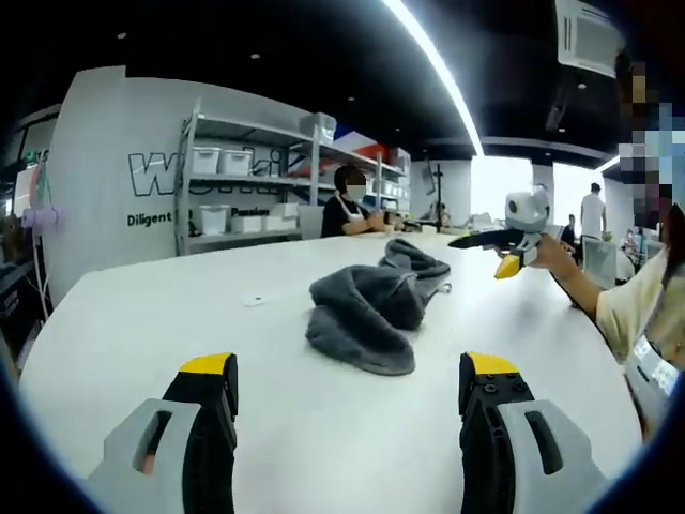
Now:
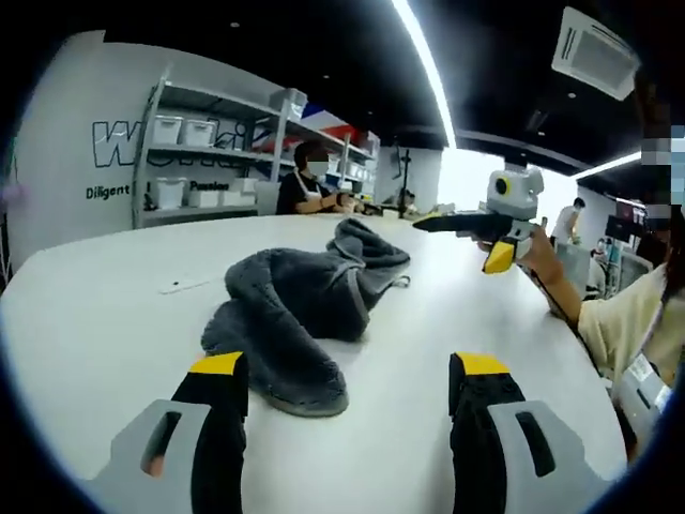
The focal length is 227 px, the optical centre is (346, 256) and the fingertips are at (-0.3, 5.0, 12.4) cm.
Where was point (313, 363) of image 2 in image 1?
[391, 339]
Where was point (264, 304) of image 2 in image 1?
[354, 303]
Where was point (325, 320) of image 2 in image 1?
[394, 314]
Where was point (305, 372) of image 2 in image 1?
[385, 346]
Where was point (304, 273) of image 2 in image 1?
[376, 282]
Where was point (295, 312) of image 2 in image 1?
[375, 307]
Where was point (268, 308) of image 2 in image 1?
[357, 306]
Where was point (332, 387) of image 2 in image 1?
[405, 354]
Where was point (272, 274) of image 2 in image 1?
[355, 283]
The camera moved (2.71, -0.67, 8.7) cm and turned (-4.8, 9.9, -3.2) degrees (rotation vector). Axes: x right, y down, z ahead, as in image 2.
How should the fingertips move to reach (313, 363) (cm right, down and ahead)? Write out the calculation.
In image 1: (391, 339)
Lens distortion: small
Corrected for the turn = (391, 339) rotated by (4.8, -9.9, 3.2) degrees = (347, 318)
Parallax in y = 318 − 363 = -45 px
Pixels from centre = 318 − 256 = 62 px
Depth = (focal length × move down − pixels from centre × move ahead) / parallax = (227 × (-0.67) − 62 × 8.7) / (-45) = (-152.09 − 539.4) / (-45) = -691.49 / (-45) = 15.4 cm
Right of the camera ≈ -2.5 cm
Down from the camera ≈ 7.9 cm
From the fingertips = (right, down, depth) − fingertips = (-2.5, 7.9, 15.4) − (-0.3, 5.0, 12.4) = (-2.2, 2.9, 3.0) cm
Between the fingers? no
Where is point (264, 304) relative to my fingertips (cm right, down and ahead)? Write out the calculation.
In image 1: (354, 303)
Lens distortion: too large to triangulate
Depth by eye ≈ 17.0 cm
Right of the camera ≈ -6.5 cm
Down from the camera ≈ 3.8 cm
From the fingertips = (right, down, depth) − fingertips = (-6.5, 3.8, 17.0) − (-0.3, 5.0, 12.4) = (-6.2, -1.2, 4.6) cm
Between the fingers? no
